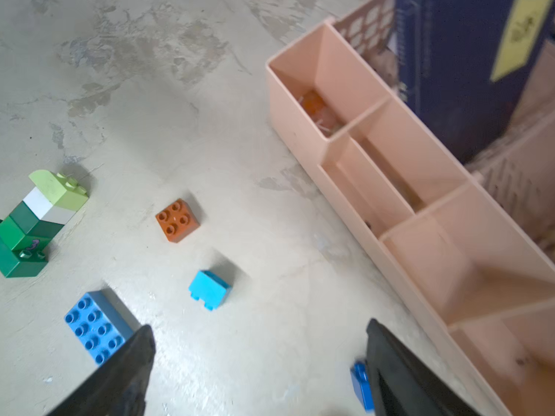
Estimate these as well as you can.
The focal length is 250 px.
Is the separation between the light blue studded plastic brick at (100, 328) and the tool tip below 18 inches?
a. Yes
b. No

a

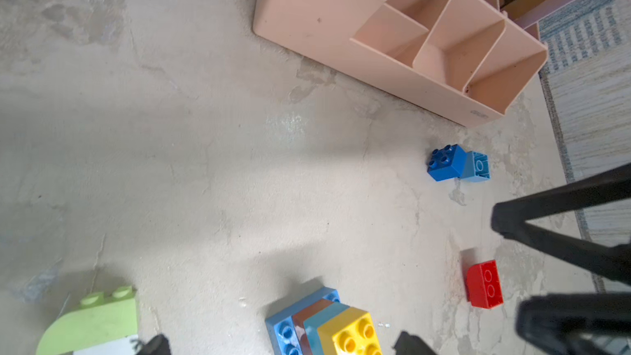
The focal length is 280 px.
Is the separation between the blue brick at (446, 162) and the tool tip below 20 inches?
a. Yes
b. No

a

